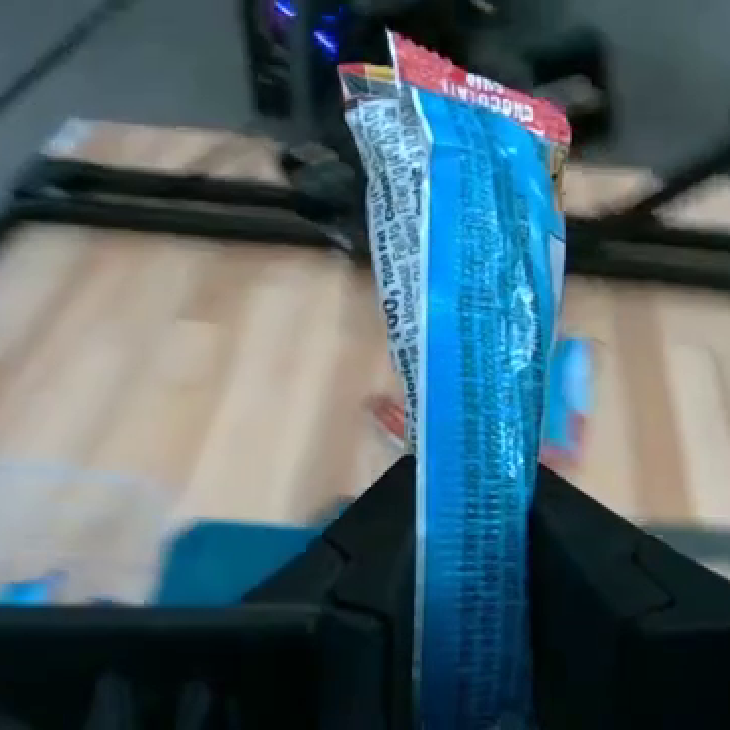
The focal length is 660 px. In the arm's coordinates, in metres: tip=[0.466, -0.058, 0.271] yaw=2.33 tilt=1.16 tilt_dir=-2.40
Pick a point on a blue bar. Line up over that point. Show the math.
Blue bar: pixel (469, 505)
Going straight down, the gripper lands at: (469, 486)
Gap right in the picture ≈ -0.004 m
Gap up in the picture ≈ -0.018 m
Picture right, in the arm's axes = (cos(yaw), sin(yaw)) = (cos(2.33), sin(2.33)) = (-0.688, 0.725)
Picture up, in the arm's axes = (-sin(yaw), cos(yaw)) = (-0.725, -0.688)
Move = gap right · picture right + gap up · picture up = -0.004 · (-0.688, 0.725) + (-0.018) · (-0.725, -0.688) = (0.016, 0.009) m
New position = tip + move = (0.466, -0.058) + (0.016, 0.009) = (0.482, -0.049) m
Distance to move = √(0.016² + 0.009²) = 0.018 m
Lined up before moving (within 0.02 m)? 0.018 < 0.02, so yes
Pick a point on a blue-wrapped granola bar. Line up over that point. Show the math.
Blue-wrapped granola bar: pixel (463, 284)
Going straight down, the gripper lands at: (469, 486)
Gap right in the picture ≈ -0.005 m
Gap up in the picture ≈ 0.006 m
Picture right, in the arm's axes = (cos(yaw), sin(yaw)) = (cos(2.33), sin(2.33)) = (-0.688, 0.725)
Picture up, in the arm's axes = (-sin(yaw), cos(yaw)) = (-0.725, -0.688)
Move = gap right · picture right + gap up · picture up = -0.005 · (-0.688, 0.725) + 0.006 · (-0.725, -0.688) = (-0.001, -0.008) m
New position = tip + move = (0.466, -0.058) + (-0.001, -0.008) = (0.465, -0.066) m
Distance to move = √((-0.001)² + (-0.008)²) = 0.008 m
Lined up before moving (within 0.02 m)? 0.008 < 0.02, so yes
